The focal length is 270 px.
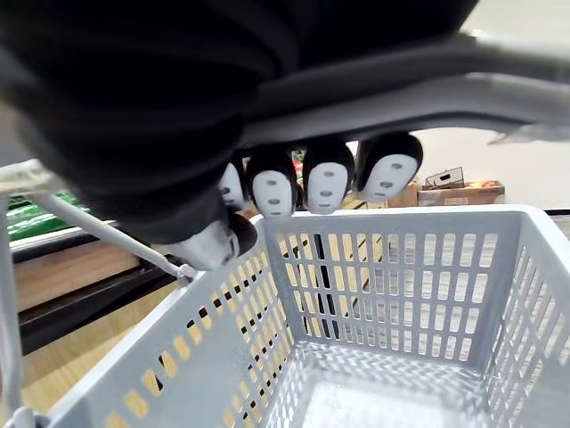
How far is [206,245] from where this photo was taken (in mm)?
89

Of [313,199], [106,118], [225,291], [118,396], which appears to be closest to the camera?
[106,118]

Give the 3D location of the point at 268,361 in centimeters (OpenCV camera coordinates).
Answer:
(-1.0, 15.2, 29.9)

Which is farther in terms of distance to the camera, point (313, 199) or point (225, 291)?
point (225, 291)

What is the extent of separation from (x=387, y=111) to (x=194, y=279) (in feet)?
0.62

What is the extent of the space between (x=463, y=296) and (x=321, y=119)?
288 mm

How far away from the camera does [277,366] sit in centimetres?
31.4

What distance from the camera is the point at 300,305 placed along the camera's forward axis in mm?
344

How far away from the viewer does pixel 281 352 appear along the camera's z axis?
12.89 inches

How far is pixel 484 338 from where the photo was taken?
27.5 cm

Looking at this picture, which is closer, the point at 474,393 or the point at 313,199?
the point at 313,199

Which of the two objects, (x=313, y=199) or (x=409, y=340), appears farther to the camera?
(x=409, y=340)

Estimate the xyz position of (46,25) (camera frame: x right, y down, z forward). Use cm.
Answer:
(-3.5, -3.0, 4.0)

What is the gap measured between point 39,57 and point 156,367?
17.4 centimetres

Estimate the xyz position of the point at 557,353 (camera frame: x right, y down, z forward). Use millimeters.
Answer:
(164, 76, 153)

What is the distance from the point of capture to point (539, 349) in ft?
0.57

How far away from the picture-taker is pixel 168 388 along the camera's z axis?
176 millimetres

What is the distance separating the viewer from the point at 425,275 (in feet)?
0.89

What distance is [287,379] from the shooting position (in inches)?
12.56

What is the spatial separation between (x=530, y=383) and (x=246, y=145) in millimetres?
250

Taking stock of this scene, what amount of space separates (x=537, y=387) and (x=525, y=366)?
24 mm

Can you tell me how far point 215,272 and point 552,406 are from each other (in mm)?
239

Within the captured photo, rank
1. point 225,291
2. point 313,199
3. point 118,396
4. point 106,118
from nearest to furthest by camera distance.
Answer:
point 106,118 → point 313,199 → point 118,396 → point 225,291
